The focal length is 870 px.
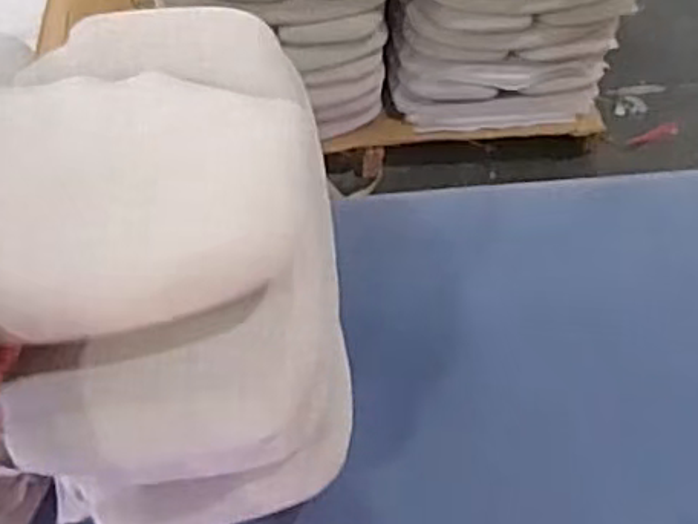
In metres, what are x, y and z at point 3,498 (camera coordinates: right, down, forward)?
(-0.253, 0.170, 0.671)

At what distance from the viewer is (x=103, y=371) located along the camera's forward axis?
602 mm

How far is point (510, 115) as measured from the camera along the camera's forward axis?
1.896 m

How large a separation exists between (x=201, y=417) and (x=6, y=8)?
190.9cm

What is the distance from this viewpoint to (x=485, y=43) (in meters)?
1.754

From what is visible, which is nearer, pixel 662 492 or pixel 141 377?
pixel 141 377

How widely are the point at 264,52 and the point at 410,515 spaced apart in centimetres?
42.4

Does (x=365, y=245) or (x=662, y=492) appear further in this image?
(x=365, y=245)

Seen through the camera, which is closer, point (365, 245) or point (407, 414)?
point (407, 414)

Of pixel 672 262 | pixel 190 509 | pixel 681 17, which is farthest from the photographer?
pixel 681 17

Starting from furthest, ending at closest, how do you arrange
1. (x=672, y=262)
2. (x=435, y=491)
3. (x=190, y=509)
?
(x=672, y=262), (x=435, y=491), (x=190, y=509)

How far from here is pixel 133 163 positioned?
24.00 inches

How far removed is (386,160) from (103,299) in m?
1.442

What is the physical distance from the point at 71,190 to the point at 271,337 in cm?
17.0

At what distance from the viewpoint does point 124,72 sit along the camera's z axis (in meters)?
0.761

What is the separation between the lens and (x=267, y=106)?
64.9 cm

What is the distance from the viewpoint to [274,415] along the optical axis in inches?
23.42

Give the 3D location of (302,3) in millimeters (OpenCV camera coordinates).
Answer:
(-88, -488, 1599)

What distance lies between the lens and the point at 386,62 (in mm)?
1822

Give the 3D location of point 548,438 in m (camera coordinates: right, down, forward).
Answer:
(0.178, 0.154, 0.808)

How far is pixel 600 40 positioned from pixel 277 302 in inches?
54.40

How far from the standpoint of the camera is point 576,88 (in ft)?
6.100

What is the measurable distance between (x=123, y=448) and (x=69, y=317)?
0.289ft
